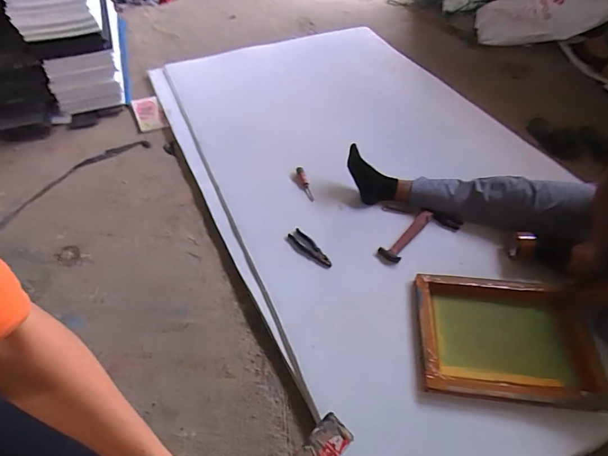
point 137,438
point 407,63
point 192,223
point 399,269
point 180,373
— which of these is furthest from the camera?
point 407,63

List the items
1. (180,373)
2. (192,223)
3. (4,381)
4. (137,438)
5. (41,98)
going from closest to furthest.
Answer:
1. (4,381)
2. (137,438)
3. (180,373)
4. (192,223)
5. (41,98)

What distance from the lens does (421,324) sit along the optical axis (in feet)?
3.56

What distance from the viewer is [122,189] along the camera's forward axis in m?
1.56

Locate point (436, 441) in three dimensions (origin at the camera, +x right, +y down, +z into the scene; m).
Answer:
(0.318, 0.510, 0.923)

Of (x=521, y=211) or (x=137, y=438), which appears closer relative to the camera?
(x=137, y=438)

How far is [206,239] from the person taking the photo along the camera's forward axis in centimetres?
139.6

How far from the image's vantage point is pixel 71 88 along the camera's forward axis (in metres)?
1.75

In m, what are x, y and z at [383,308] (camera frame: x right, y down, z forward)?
(0.241, 0.244, 1.170)

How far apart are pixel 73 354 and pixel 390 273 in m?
1.04

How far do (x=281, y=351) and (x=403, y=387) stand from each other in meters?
0.35

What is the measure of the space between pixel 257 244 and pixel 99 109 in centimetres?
111.8

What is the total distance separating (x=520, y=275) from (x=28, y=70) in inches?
83.38

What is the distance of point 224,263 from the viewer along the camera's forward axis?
52.07 inches

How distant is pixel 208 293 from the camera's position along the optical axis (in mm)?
1255

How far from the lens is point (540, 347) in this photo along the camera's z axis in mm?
1117

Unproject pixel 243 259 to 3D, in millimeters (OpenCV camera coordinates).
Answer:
(-208, 106, 1317)

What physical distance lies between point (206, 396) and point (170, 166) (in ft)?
3.19

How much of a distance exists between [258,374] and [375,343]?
34.0 cm

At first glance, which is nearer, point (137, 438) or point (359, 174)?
point (137, 438)

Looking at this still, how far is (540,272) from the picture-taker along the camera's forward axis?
1203mm

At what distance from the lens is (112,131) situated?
1814 mm
